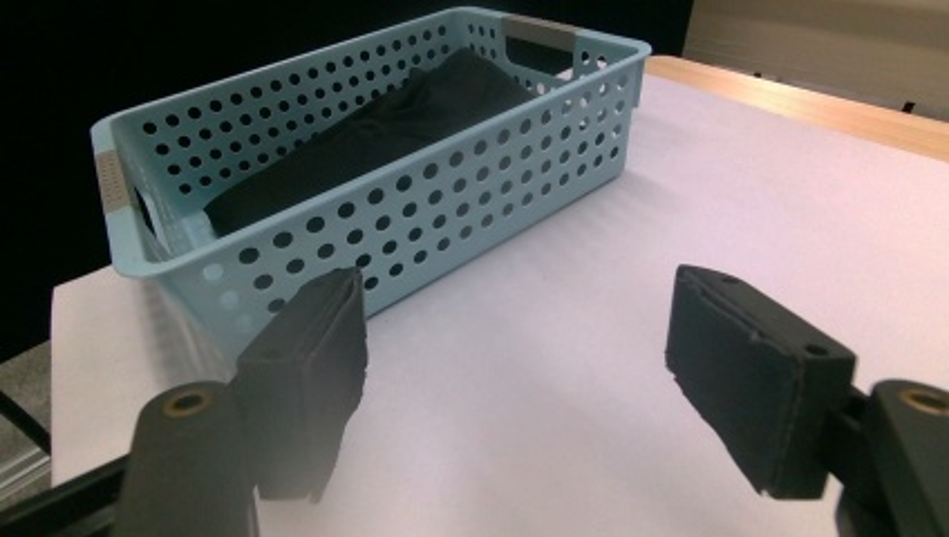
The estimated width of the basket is 11 in.
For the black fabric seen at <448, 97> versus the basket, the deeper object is the black fabric.
